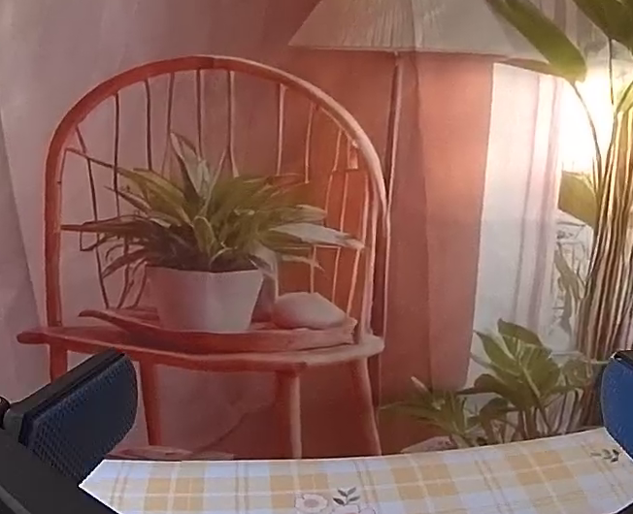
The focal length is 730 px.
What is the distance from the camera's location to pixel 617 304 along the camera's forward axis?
0.870m

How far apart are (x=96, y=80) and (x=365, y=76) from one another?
0.983 feet

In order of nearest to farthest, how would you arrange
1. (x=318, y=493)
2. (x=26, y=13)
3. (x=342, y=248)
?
1. (x=318, y=493)
2. (x=26, y=13)
3. (x=342, y=248)

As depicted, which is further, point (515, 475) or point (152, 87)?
point (152, 87)

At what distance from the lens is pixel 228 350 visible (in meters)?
0.901

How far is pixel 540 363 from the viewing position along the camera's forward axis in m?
0.907

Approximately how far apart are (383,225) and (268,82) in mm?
212

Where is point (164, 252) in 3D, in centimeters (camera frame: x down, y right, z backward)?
(-0.4, -18.0, -85.1)

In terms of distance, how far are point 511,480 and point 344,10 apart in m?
0.499

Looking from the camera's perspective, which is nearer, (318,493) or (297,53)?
(318,493)

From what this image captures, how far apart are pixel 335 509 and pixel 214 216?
0.388 m

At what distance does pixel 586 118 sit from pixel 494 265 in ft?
0.681

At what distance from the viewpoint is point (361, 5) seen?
29.04 inches

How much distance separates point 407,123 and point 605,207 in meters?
0.264

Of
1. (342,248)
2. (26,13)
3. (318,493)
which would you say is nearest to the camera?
(318,493)

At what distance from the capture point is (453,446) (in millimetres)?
963

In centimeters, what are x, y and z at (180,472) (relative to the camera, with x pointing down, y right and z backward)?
(19.1, -12.1, -61.4)

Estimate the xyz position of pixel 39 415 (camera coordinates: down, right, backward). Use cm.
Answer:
(2.4, -4.2, -10.2)

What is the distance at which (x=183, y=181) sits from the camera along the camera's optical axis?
32.12 inches

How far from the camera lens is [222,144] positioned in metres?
0.799

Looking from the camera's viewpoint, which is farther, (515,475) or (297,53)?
(297,53)

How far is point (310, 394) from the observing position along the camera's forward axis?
0.923m

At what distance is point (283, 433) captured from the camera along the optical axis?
3.096 ft
